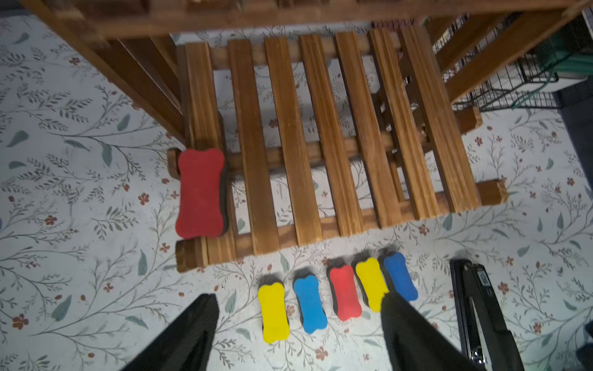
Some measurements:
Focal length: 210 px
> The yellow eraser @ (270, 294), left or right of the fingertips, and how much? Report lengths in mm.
Left 36 mm
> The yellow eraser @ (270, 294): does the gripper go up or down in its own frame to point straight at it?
Down
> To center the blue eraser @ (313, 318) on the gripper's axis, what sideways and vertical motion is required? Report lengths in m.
Right 0.025 m, down 0.203 m
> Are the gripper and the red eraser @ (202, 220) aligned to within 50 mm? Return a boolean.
False
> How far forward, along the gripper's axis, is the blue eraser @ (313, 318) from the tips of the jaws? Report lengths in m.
0.121 m
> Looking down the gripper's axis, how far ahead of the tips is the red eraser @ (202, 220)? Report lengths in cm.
7.2 cm
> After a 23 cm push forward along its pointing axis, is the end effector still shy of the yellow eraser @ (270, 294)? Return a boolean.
False
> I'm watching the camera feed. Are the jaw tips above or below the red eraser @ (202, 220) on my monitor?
Below
